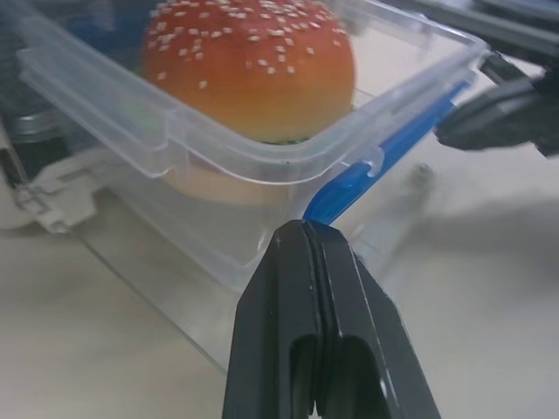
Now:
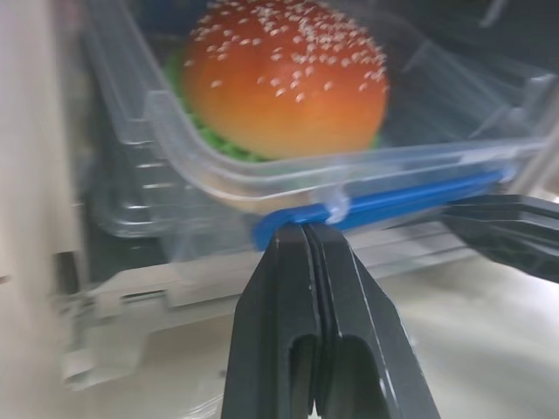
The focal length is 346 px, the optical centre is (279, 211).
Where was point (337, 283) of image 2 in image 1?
on the gripper
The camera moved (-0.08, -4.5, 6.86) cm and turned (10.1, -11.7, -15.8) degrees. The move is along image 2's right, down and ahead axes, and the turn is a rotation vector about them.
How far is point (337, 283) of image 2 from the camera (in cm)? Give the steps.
In image 1: it moves with the camera, so can't triangulate
Depth by eye ≈ 6.8 cm
